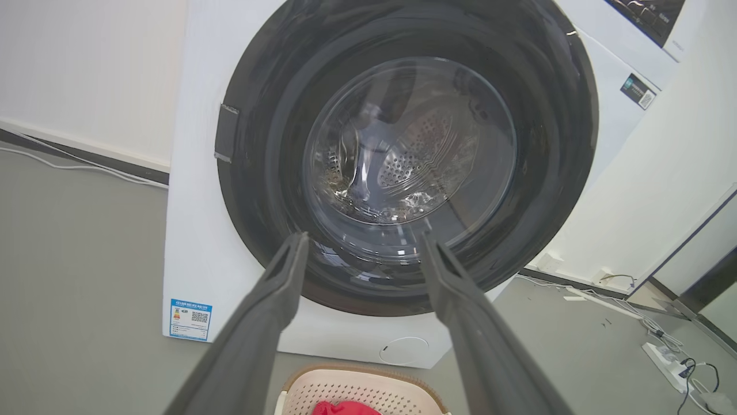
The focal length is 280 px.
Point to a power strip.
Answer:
(661,358)

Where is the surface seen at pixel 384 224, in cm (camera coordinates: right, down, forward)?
(3.0, 4.0, 45.9)

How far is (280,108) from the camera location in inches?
12.40

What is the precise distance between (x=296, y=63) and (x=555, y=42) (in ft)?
0.923

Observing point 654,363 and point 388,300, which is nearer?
point 388,300

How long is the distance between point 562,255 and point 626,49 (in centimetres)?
104.8

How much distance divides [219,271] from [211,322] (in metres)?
0.129

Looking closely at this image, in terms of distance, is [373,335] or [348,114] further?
[373,335]

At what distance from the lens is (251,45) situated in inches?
11.09

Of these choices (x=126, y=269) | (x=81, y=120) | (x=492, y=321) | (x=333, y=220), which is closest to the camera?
(x=492, y=321)

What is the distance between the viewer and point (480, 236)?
0.456 meters

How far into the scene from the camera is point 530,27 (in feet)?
0.933

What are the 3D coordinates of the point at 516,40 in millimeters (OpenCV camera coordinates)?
(161, -172, 293)

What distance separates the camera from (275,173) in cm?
35.5

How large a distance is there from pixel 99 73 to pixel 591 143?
51.95 inches

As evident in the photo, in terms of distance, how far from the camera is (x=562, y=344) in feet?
3.163

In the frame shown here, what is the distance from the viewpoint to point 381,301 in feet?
1.520

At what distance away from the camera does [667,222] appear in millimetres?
1140
